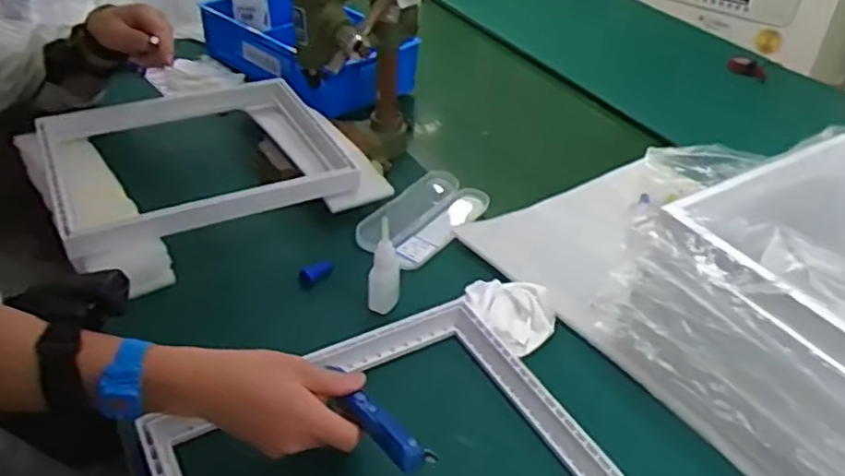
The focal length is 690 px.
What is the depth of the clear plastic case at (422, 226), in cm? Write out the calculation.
Edges: (367, 252), (457, 178)
Actual size ~ 13.9 cm
Size in pixels = sqrt((457 - 367)**2 + (252 - 178)**2) = 117 px
Distance = focal length * actual size / size in pixels = 690 * 13.9 / 117 = 82.0 cm
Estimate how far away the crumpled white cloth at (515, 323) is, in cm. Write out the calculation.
Edges: (475, 281), (538, 348)
Actual size ~ 9.3 cm
Size in pixels = sqrt((538 - 475)**2 + (348 - 281)**2) = 92 px
Distance = focal length * actual size / size in pixels = 690 * 9.3 / 92 = 69.8 cm
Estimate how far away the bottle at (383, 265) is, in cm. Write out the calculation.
Edges: (386, 217), (381, 314)
Actual size ~ 9.9 cm
Size in pixels = sqrt((386 - 381)**2 + (314 - 217)**2) = 97 px
Distance = focal length * actual size / size in pixels = 690 * 9.9 / 97 = 70.4 cm
